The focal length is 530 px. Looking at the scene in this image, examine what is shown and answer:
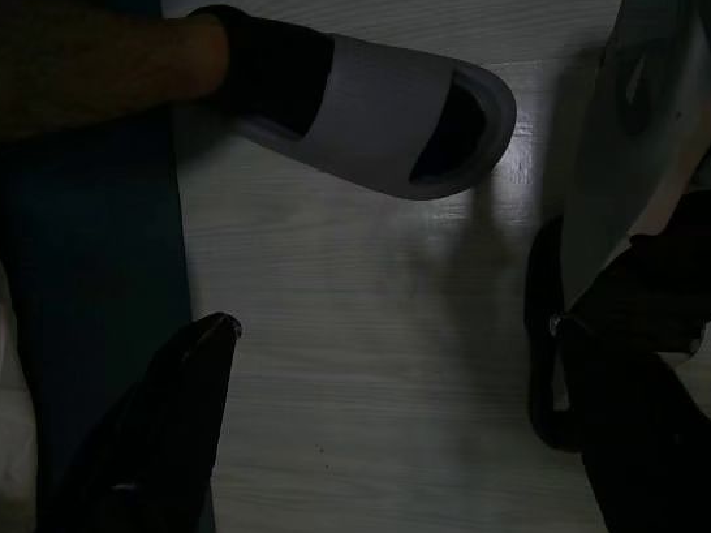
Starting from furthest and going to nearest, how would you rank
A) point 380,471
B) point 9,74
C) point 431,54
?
1. point 380,471
2. point 431,54
3. point 9,74

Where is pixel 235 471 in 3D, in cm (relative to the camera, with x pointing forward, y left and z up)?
(54.1, 12.4, -21.0)

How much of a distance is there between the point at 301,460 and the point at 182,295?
0.201 meters

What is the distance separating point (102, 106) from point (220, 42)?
0.089 metres

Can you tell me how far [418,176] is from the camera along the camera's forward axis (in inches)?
16.47

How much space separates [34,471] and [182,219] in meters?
0.253

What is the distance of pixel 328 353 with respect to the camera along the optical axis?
0.496m

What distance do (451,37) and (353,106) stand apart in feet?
0.314

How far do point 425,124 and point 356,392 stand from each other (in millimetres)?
254

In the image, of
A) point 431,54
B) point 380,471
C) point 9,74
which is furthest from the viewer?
point 380,471

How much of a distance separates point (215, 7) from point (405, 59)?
0.133m

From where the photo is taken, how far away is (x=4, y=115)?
0.244m

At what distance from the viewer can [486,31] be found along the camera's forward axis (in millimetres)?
396

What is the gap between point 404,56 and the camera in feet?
1.256

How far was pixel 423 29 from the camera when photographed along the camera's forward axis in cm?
40.1

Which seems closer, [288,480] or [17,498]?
[17,498]

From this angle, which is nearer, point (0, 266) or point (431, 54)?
point (0, 266)

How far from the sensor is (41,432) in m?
0.307

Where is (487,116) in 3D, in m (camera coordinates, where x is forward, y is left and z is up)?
(0.395, -0.098, 0.111)

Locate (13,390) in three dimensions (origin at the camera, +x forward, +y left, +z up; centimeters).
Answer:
(27.9, 18.1, -6.5)

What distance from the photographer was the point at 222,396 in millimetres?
99

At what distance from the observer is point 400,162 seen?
407mm
